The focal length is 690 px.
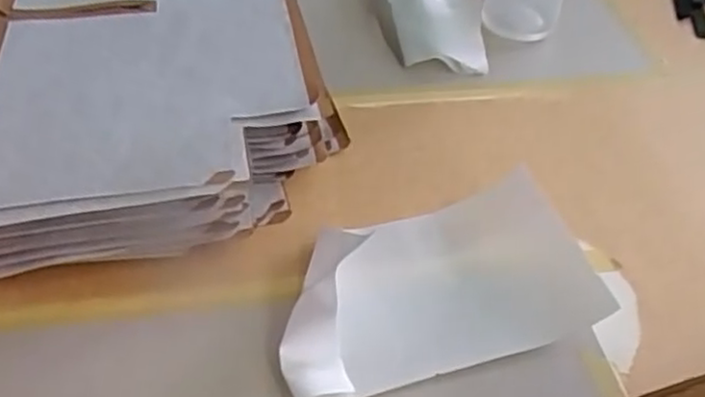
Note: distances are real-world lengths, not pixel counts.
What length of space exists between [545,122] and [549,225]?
121mm

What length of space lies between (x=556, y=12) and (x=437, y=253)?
301 millimetres

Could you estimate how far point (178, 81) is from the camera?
0.416 m

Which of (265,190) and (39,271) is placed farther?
(265,190)

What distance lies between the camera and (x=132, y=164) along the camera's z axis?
36.2 centimetres

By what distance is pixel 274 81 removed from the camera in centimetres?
41.8

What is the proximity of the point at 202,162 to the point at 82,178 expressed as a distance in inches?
2.36

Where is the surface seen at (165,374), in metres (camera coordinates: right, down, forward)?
(-0.094, 0.089, 0.353)

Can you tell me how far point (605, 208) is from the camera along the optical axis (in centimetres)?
45.8

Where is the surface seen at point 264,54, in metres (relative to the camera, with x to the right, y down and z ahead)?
(-0.056, -0.091, 0.440)

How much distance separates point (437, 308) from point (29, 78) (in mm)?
277

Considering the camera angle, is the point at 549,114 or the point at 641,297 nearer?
the point at 641,297

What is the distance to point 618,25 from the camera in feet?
2.004

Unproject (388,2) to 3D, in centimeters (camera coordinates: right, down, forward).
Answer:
(3.1, -16.8, 59.4)

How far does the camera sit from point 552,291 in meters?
0.393

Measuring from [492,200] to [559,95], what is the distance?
140mm

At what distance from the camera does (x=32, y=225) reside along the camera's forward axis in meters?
0.352

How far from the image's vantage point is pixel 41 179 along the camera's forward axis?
356mm

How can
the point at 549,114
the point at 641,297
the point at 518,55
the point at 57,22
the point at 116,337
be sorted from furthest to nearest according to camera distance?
the point at 518,55
the point at 549,114
the point at 57,22
the point at 641,297
the point at 116,337

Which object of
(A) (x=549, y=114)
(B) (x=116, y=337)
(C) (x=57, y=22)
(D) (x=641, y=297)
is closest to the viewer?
(B) (x=116, y=337)

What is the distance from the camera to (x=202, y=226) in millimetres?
389

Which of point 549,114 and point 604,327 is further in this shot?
point 549,114

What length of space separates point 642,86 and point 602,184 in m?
0.127
